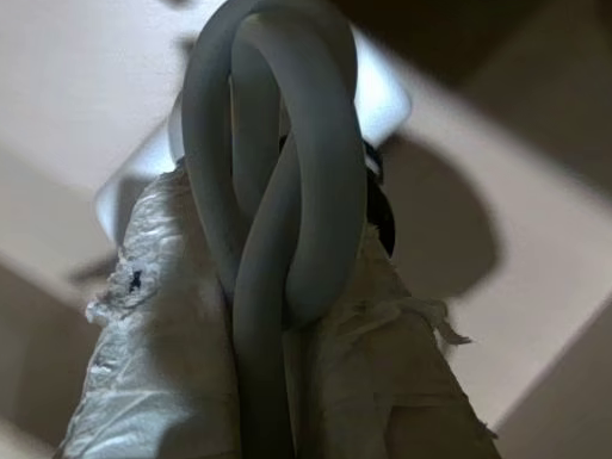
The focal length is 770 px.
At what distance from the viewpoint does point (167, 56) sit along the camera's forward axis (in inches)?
13.13

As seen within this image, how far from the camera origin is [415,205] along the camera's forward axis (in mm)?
355

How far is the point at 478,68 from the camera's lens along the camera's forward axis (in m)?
0.337

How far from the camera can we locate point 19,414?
0.995ft

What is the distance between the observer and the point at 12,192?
1.138 ft

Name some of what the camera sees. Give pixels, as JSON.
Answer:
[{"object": "bundled cord", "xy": [272, 160]}]

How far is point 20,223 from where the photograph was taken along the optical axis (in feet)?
1.152

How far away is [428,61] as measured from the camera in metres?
0.335

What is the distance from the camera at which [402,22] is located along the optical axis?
330mm

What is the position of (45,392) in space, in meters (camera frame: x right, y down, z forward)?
(-0.113, 0.071, 0.322)
